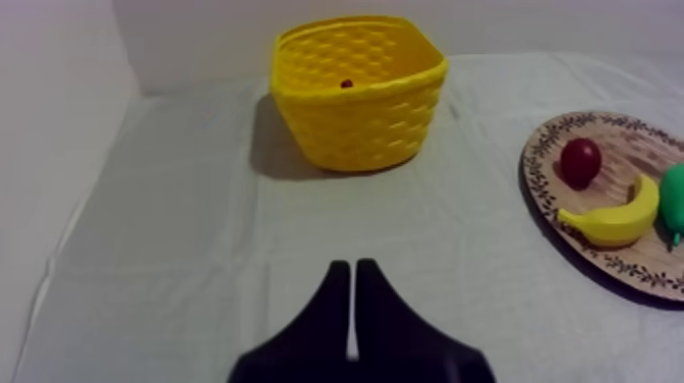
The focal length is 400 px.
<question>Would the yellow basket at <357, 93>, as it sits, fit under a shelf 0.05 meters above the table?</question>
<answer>no</answer>
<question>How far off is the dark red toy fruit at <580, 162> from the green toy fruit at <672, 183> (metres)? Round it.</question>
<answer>0.11 meters</answer>
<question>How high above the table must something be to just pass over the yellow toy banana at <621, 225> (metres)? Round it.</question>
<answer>0.04 meters</answer>
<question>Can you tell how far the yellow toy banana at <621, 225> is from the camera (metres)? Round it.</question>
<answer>0.30 meters</answer>
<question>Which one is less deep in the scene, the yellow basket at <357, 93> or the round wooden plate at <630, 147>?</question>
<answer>the yellow basket</answer>
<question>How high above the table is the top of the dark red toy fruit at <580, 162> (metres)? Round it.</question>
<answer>0.05 meters</answer>
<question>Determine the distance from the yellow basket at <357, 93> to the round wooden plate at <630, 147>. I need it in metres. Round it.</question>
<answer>0.39 meters</answer>
